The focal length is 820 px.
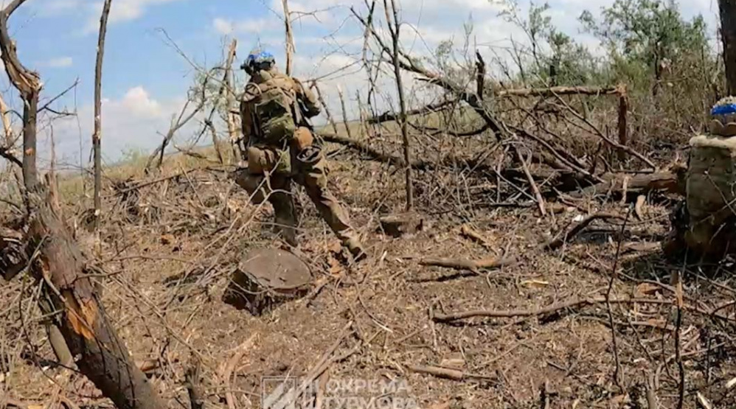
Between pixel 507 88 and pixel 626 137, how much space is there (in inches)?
57.1

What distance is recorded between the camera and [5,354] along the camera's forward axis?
4.50 m

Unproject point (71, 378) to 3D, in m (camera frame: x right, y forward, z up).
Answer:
(-2.15, 5.83, -1.26)

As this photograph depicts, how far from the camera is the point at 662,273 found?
21.5ft

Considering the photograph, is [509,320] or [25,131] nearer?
[25,131]

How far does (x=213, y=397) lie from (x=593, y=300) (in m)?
2.83

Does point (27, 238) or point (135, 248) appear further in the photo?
point (135, 248)

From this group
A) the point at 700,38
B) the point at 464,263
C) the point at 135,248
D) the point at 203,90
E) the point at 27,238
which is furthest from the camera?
the point at 700,38

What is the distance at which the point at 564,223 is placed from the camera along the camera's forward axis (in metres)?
7.73

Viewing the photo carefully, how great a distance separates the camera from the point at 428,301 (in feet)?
21.6

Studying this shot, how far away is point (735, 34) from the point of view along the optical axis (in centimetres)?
856

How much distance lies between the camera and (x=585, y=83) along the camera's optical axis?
42.0 ft

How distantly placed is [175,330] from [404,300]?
1.83 m

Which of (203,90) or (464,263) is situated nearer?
(464,263)

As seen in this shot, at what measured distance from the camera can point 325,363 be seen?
579 centimetres

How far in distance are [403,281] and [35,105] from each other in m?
3.70

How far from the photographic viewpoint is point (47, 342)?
254 inches

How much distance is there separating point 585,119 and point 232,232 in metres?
3.95

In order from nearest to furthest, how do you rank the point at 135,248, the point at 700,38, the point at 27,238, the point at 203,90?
the point at 27,238 → the point at 135,248 → the point at 203,90 → the point at 700,38

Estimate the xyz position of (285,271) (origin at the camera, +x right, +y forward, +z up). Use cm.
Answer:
(-69, 673, -56)

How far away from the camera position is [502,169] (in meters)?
8.85

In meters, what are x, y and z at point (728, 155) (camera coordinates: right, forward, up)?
(2.60, 5.99, 0.35)

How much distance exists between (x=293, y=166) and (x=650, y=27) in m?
10.1
